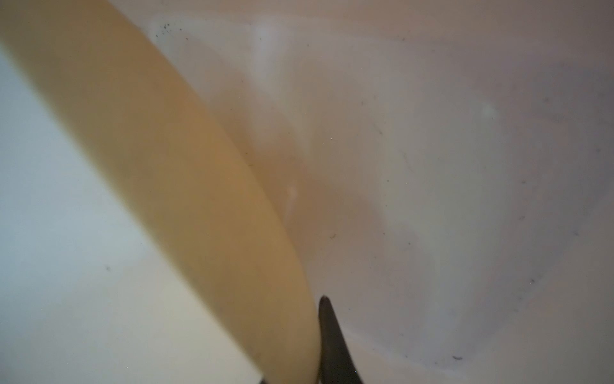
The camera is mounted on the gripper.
Give me the depth of the spot at (x=505, y=256). Use mm. Number only.
=> 106
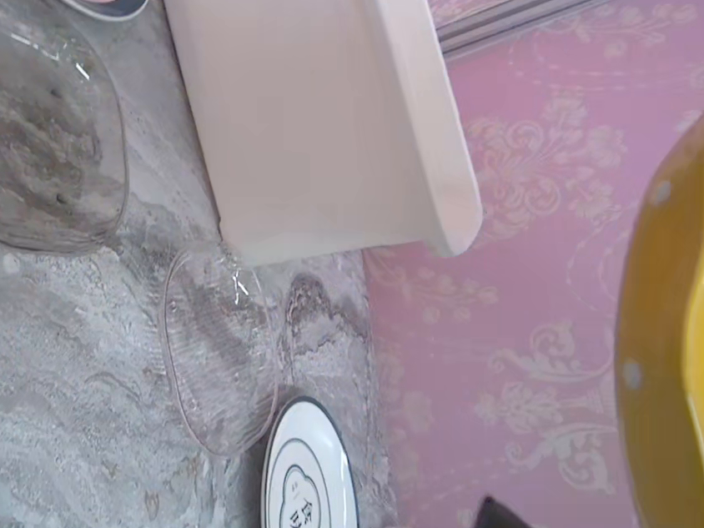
Give me the depth of the spot at (x=409, y=380). Use mm. Number only.
=> 829
